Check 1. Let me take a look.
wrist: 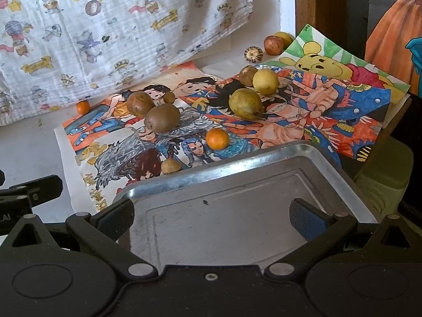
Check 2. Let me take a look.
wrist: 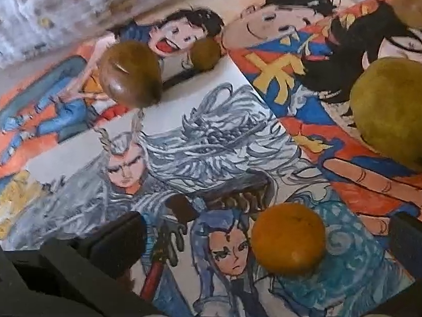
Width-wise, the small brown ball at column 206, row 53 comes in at 2.8 centimeters.
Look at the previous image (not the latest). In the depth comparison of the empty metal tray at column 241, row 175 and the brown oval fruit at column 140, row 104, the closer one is the empty metal tray.
